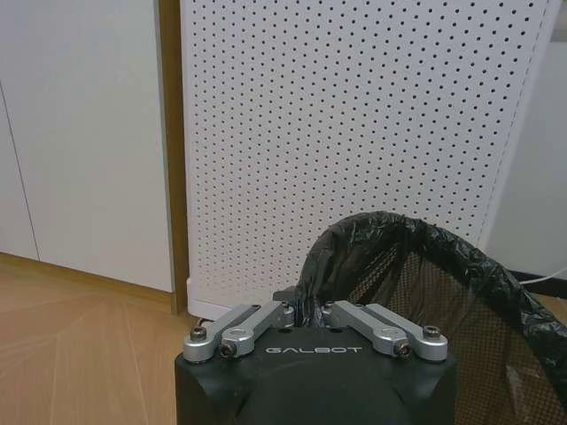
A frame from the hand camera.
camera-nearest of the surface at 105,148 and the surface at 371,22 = surface at 371,22
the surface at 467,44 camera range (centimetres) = 47.4
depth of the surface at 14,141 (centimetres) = 79.9
